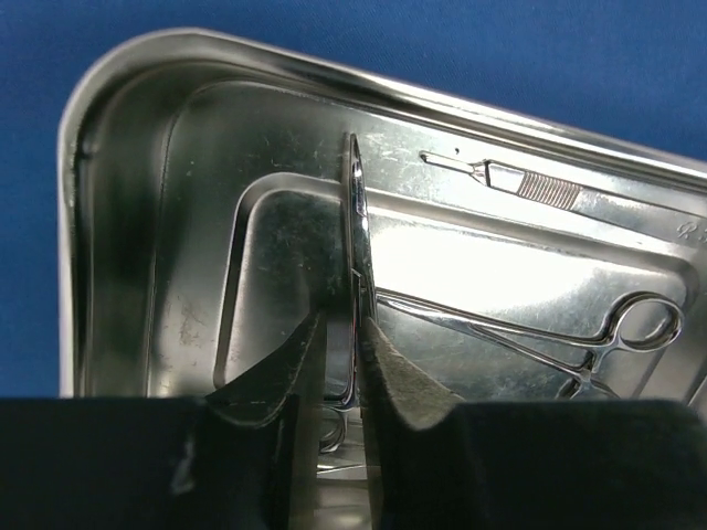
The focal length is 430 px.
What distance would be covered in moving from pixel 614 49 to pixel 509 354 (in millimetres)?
106

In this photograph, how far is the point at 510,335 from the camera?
0.161 meters

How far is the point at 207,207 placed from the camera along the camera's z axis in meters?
0.135

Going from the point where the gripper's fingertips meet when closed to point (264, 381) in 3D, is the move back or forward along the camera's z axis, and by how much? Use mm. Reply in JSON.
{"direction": "back", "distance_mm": 63}

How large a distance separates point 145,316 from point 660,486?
142 millimetres

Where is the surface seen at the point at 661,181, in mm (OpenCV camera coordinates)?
(103, -28, 139)

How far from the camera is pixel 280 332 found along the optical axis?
0.154m

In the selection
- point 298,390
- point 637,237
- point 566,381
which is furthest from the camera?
point 566,381

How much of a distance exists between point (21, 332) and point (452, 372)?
156mm

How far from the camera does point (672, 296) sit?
0.161 metres

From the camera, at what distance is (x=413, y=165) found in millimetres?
134

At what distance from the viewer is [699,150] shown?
141mm

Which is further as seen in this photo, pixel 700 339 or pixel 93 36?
pixel 700 339

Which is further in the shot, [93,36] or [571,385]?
[571,385]

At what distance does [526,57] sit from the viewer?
0.415 feet

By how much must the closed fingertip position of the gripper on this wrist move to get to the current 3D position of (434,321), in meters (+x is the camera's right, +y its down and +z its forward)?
(0.034, 0.001, 0.007)

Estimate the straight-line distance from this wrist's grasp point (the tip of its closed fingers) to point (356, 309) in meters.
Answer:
0.007

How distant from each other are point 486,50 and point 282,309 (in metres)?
0.103

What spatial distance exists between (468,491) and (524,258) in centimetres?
13.2

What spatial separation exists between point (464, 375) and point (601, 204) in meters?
0.078

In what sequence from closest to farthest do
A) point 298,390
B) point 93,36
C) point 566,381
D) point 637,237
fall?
point 298,390
point 93,36
point 637,237
point 566,381

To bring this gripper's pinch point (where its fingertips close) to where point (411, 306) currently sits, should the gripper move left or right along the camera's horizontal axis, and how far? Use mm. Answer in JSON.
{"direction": "right", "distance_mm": 25}

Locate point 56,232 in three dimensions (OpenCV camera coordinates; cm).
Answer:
(-9.3, -1.1, 13.8)

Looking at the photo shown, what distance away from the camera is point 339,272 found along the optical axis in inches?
5.76

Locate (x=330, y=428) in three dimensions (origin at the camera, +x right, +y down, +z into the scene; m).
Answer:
(-0.006, 0.063, 0.168)

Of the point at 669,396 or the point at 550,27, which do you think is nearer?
the point at 550,27

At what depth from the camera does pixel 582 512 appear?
0.029 metres
